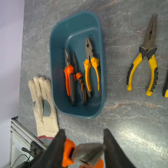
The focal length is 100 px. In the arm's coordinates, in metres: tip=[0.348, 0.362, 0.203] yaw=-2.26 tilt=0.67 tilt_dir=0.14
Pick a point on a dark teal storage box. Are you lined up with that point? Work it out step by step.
Dark teal storage box: at (74, 26)
Going straight down, the gripper lands at: (119, 98)
Gap right in the image ≈ -0.124 m
Gap up in the image ≈ 0.192 m
Image right, in the arm's axes = (cos(yaw), sin(yaw)) = (cos(-2.26), sin(-2.26)) = (-0.636, -0.772)
Image up, in the arm's axes = (-sin(yaw), cos(yaw)) = (0.772, -0.636)
Move = gap right · image right + gap up · image up = -0.124 · (-0.636, -0.772) + 0.192 · (0.772, -0.636) = (0.227, -0.026) m
New position = tip + move = (0.348, 0.362) + (0.227, -0.026) = (0.575, 0.336) m
Length of the move = √(0.227² + (-0.026)²) = 0.228 m
Lined up (within 0.02 m)? 0.228 ≥ 0.02, so no
